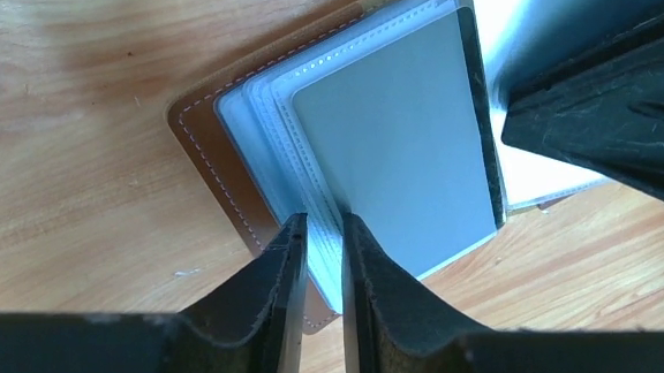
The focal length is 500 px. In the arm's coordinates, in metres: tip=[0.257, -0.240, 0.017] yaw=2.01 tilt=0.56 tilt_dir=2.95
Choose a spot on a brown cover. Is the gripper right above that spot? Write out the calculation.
Brown cover: pixel (194, 122)
Spot straight below the gripper: (318, 217)
Gap right in the image ≈ -0.034 m
Gap up in the image ≈ 0.034 m
Image right, in the arm's axes = (cos(yaw), sin(yaw)) = (cos(2.01), sin(2.01)) = (-0.425, 0.905)
Image up, in the arm's axes = (-sin(yaw), cos(yaw)) = (-0.905, -0.425)
Move = gap right × image right + gap up × image up = -0.034 × (-0.425, 0.905) + 0.034 × (-0.905, -0.425) = (-0.016, -0.045) m
New position = tip + move = (0.257, -0.240) + (-0.016, -0.045) = (0.241, -0.285) m
Length of the move = √((-0.016)² + (-0.045)²) = 0.048 m
Lined up (within 0.02 m)? 0.048 ≥ 0.02, so no
